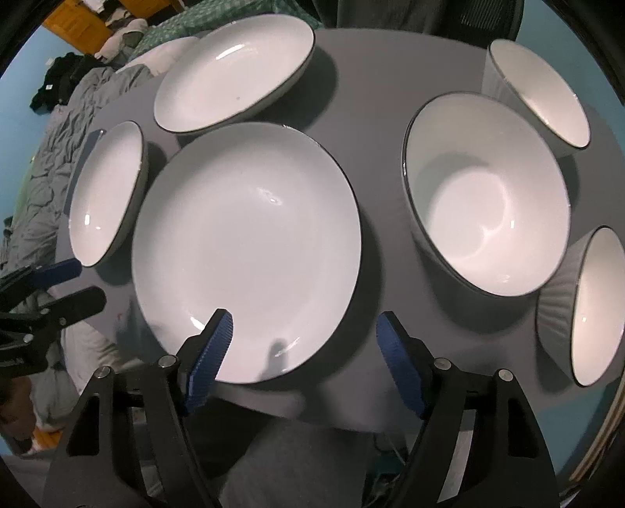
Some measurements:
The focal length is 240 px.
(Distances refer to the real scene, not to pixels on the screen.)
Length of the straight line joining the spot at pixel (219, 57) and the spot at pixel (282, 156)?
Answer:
181 millimetres
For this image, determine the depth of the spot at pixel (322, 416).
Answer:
149 millimetres
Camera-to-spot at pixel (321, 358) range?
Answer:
155 millimetres
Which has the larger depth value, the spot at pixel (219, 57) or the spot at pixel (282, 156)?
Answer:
the spot at pixel (219, 57)
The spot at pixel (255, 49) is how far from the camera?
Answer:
185 millimetres
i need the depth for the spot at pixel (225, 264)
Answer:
178 millimetres
